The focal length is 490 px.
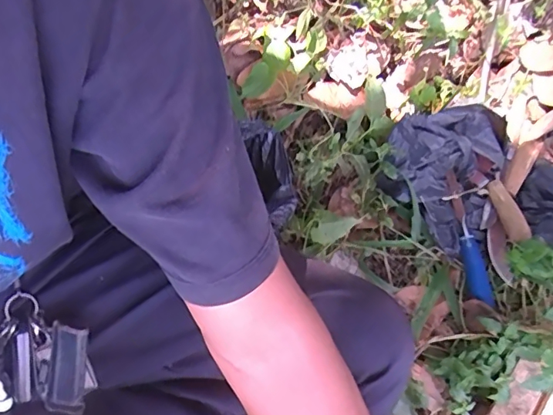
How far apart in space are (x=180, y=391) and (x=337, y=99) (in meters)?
0.448

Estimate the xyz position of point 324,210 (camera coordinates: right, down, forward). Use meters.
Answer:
(0.062, 0.004, 0.623)

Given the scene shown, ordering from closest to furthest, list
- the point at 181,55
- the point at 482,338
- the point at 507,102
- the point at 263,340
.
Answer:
the point at 181,55
the point at 263,340
the point at 482,338
the point at 507,102

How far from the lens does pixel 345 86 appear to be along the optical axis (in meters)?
0.692

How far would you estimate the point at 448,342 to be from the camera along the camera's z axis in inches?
23.08

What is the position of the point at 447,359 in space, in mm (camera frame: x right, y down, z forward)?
(197, 174, 552)

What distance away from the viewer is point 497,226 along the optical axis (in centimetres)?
60.1

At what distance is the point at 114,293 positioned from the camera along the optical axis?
430 mm

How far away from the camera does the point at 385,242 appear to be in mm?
626

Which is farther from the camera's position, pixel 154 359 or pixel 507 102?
pixel 507 102

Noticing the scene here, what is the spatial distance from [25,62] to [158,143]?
0.068 meters

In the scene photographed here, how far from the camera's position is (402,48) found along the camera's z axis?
2.363 ft

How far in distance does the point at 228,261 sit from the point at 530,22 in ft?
2.088

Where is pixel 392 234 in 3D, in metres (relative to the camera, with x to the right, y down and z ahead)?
(0.149, 0.034, 0.623)

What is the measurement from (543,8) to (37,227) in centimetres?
70.1

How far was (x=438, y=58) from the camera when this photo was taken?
2.254 ft

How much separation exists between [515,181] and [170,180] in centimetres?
53.2

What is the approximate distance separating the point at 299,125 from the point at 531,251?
340 mm

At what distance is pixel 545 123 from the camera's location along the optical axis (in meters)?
0.656

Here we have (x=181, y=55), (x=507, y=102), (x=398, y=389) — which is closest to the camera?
(x=181, y=55)

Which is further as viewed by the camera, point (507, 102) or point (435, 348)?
point (507, 102)

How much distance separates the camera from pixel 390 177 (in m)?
0.582

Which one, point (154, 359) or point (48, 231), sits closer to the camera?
point (48, 231)
